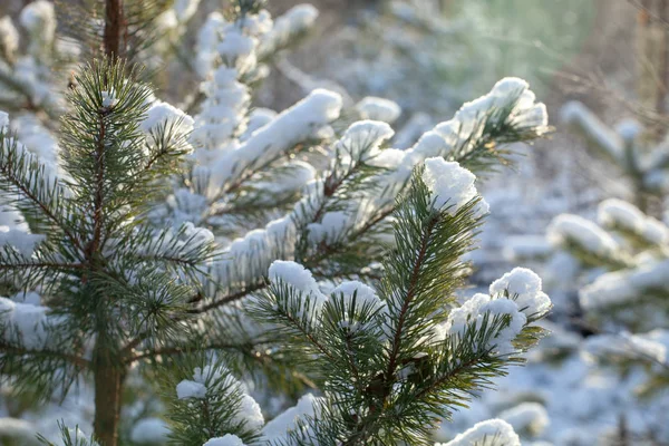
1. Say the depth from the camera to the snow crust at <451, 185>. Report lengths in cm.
75.8 cm
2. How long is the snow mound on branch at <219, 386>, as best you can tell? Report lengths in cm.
7.2 cm
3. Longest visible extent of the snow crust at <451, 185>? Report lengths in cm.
5.8 cm
